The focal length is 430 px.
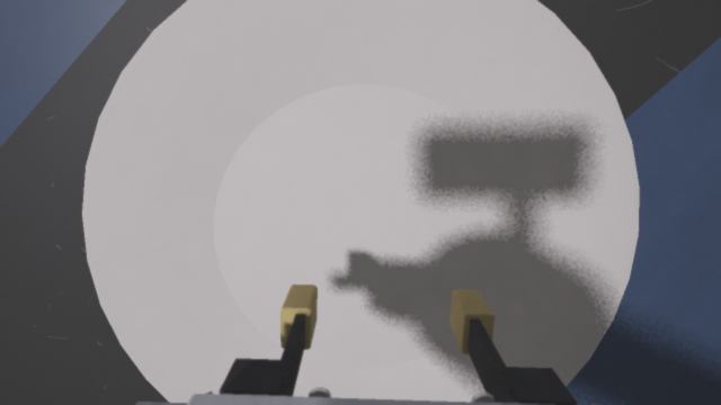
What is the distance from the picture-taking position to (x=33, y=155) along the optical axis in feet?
0.692

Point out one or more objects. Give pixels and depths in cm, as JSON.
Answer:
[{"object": "plate", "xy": [359, 192], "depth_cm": 21.4}]

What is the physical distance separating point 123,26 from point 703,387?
14.64 inches

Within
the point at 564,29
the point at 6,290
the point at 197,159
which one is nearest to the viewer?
the point at 564,29

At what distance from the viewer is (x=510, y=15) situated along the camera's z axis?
184mm

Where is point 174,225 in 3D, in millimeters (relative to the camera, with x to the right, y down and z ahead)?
(-92, 11, 211)

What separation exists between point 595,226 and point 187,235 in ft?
0.665

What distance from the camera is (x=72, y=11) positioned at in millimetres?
198

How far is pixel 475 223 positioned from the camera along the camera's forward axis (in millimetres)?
219

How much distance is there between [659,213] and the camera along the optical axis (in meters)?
0.227

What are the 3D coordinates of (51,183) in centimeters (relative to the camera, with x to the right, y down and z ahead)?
(-15.6, -0.9, 21.4)

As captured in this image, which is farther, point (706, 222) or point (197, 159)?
point (706, 222)

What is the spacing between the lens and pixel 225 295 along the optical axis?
225mm

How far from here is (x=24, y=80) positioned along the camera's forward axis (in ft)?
0.673

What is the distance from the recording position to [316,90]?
202mm

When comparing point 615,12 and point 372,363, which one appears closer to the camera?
point 615,12

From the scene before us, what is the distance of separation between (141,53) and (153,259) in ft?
0.319

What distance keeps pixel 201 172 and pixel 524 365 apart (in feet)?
0.641
